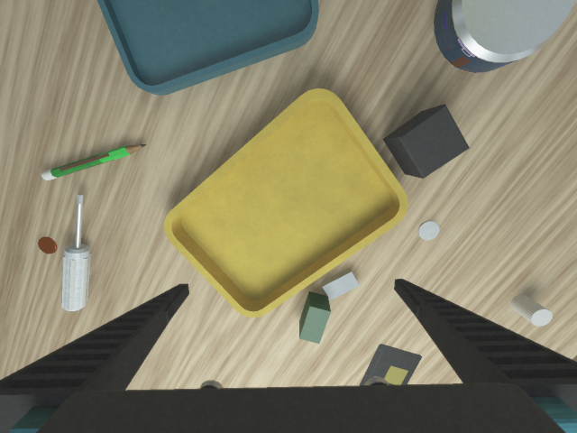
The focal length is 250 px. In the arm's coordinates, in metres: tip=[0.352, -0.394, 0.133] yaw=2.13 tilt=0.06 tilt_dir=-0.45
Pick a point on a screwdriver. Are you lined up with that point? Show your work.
Screwdriver: at (76, 268)
Spot straight below the gripper: (296, 212)
Error right in the picture ~ -0.235 m
Error up in the picture ~ -0.055 m
Picture right, in the arm's axes = (cos(yaw), sin(yaw)) = (cos(2.13), sin(2.13)) = (-0.531, 0.848)
Picture up, in the arm's axes = (-sin(yaw), cos(yaw)) = (-0.848, -0.531)
Move = error right * picture right + error up * picture up = -0.235 * (-0.531, 0.848) + (-0.055) * (-0.848, -0.531) = (0.171, -0.170) m
New position = tip + move = (0.352, -0.394) + (0.171, -0.170) = (0.523, -0.564) m
Length of the move = sqrt(0.171**2 + (-0.170)**2) = 0.241 m
Lined up (within 0.02 m)? 0.241 >= 0.02, so no
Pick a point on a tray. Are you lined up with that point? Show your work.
Tray: at (288, 206)
Spot straight below the gripper: (296, 212)
Error right in the picture ~ -0.008 m
Error up in the picture ~ 0.008 m
Picture right, in the arm's axes = (cos(yaw), sin(yaw)) = (cos(2.13), sin(2.13)) = (-0.531, 0.848)
Picture up, in the arm's axes = (-sin(yaw), cos(yaw)) = (-0.848, -0.531)
Move = error right * picture right + error up * picture up = -0.008 * (-0.531, 0.848) + 0.008 * (-0.848, -0.531) = (-0.003, -0.011) m
New position = tip + move = (0.352, -0.394) + (-0.003, -0.011) = (0.349, -0.405) m
Length of the move = sqrt((-0.003)**2 + (-0.011)**2) = 0.011 m
Lined up (within 0.02 m)? 0.011 < 0.02, so yes
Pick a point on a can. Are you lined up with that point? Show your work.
Can: at (496, 30)
Spot straight below the gripper: (296, 212)
Error right in the picture ~ 0.146 m
Error up in the picture ~ 0.142 m
Picture right, in the arm's axes = (cos(yaw), sin(yaw)) = (cos(2.13), sin(2.13)) = (-0.531, 0.848)
Picture up, in the arm's axes = (-sin(yaw), cos(yaw)) = (-0.848, -0.531)
Move = error right * picture right + error up * picture up = 0.146 * (-0.531, 0.848) + 0.142 * (-0.848, -0.531) = (-0.198, 0.048) m
New position = tip + move = (0.352, -0.394) + (-0.198, 0.048) = (0.154, -0.346) m
Length of the move = sqrt((-0.198)**2 + 0.048**2) = 0.204 m
Lined up (within 0.02 m)? 0.204 >= 0.02, so no
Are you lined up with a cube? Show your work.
Cube: at (426, 142)
Spot straight below the gripper: (296, 212)
Error right in the picture ~ 0.104 m
Error up in the picture ~ 0.066 m
Picture right, in the arm's axes = (cos(yaw), sin(yaw)) = (cos(2.13), sin(2.13)) = (-0.531, 0.848)
Picture up, in the arm's axes = (-sin(yaw), cos(yaw)) = (-0.848, -0.531)
Move = error right * picture right + error up * picture up = 0.104 * (-0.531, 0.848) + 0.066 * (-0.848, -0.531) = (-0.111, 0.053) m
New position = tip + move = (0.352, -0.394) + (-0.111, 0.053) = (0.241, -0.341) m
Length of the move = sqrt((-0.111)**2 + 0.053**2) = 0.123 m
Lined up (within 0.02 m)? 0.123 >= 0.02, so no
